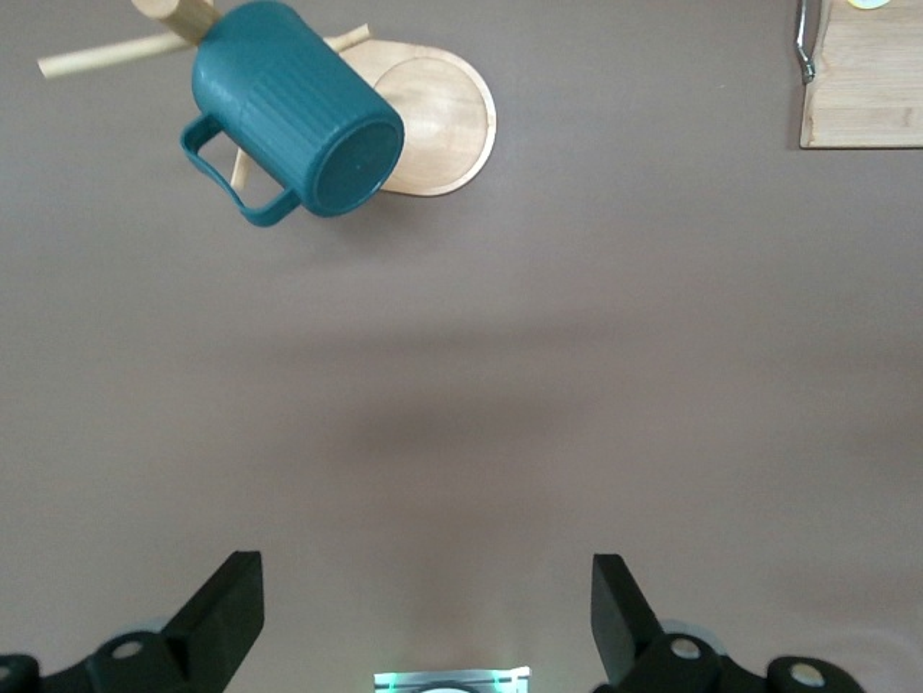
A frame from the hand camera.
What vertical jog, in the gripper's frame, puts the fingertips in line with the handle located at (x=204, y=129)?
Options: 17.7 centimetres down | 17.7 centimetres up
17.7 centimetres up
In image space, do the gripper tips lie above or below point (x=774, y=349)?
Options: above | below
below
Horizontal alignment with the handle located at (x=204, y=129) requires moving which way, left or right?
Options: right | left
left
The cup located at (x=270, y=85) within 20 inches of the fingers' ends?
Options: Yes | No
Yes
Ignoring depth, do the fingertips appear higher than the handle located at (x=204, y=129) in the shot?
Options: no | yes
no
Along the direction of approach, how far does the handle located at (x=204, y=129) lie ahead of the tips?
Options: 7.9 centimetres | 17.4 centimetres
17.4 centimetres
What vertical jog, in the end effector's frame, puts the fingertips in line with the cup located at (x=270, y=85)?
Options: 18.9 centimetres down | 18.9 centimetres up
18.9 centimetres up
